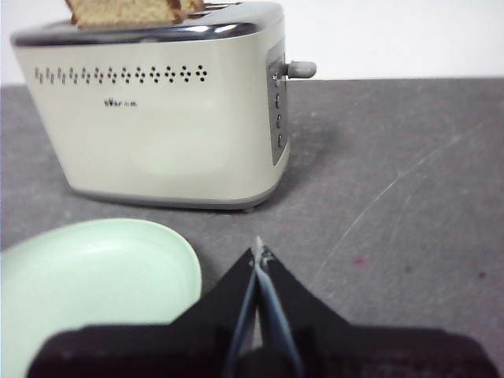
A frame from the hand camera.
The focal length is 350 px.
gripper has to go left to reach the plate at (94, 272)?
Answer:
Yes.
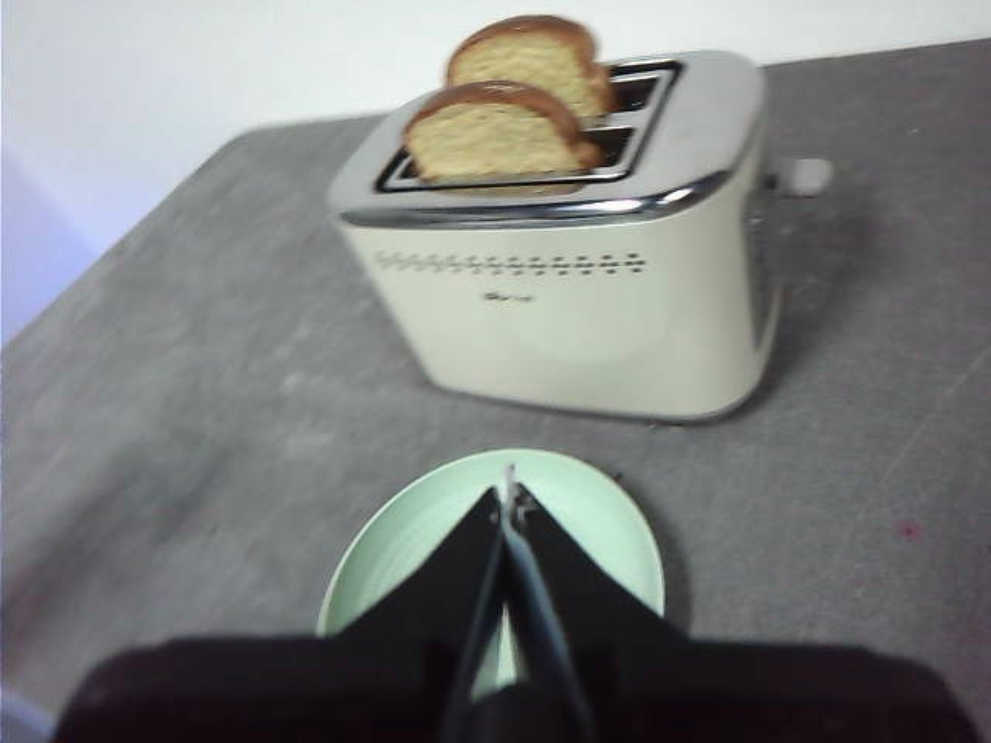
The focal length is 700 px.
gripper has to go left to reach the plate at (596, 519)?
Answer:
No.
